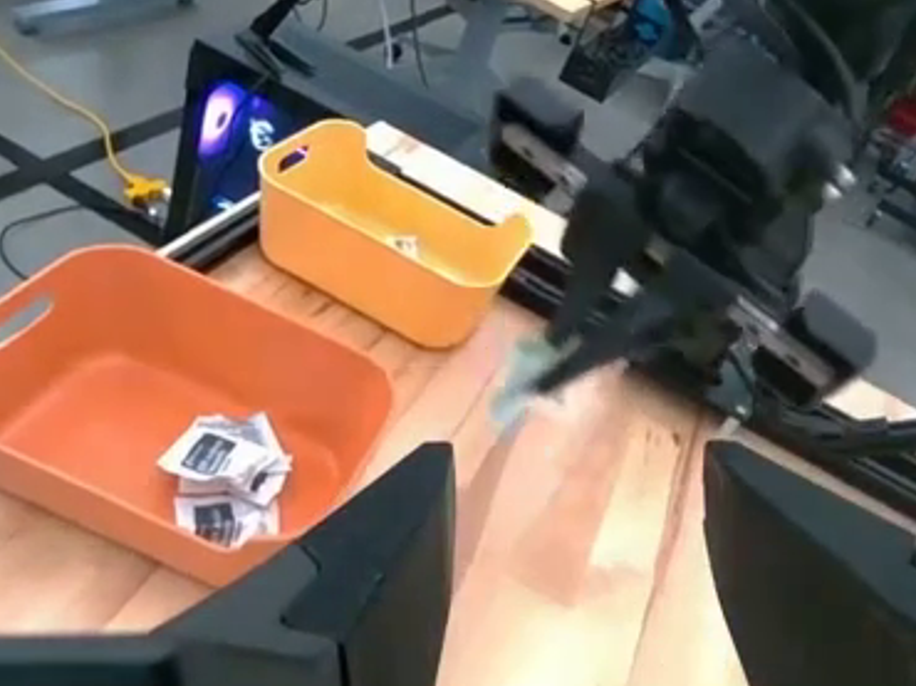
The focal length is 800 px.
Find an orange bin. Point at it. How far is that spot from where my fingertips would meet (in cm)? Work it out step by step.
Where the fingertips would meet: pixel (585, 484), depth: about 11.0 cm
Orange bin: pixel (144, 347), depth: about 49.4 cm
Forward = object depth - fingertip depth = 49.4 - 11.0 = 38.4 cm
Right of the fingertips: about -23.7 cm
Down from the fingertips: about -1.7 cm
Distance = sqrt(forward^2 + right^2 + down^2) = sqrt(38.4^2 + (-23.7)^2 + (-1.7)^2) = 45.2 cm
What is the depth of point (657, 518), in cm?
57.6
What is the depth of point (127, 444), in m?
0.455
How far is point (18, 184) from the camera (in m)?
1.826
